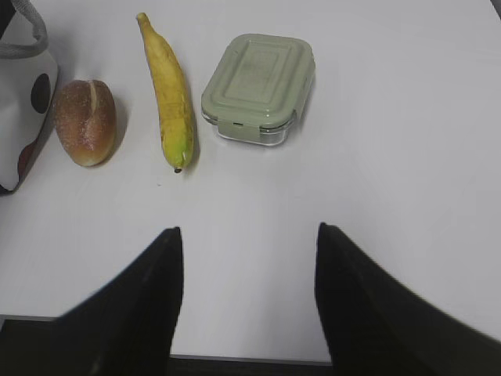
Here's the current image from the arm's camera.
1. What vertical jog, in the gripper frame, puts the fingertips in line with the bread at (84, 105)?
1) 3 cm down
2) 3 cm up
1) 3 cm down
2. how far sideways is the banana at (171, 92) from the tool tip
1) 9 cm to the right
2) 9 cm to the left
2) 9 cm to the left
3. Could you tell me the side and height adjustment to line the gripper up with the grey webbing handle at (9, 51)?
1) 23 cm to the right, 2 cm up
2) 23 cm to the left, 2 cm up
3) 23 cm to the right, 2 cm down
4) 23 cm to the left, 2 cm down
2) 23 cm to the left, 2 cm up
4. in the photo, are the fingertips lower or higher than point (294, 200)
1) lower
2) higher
1) lower
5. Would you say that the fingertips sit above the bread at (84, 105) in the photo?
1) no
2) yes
1) no
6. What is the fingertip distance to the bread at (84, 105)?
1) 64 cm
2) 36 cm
2) 36 cm
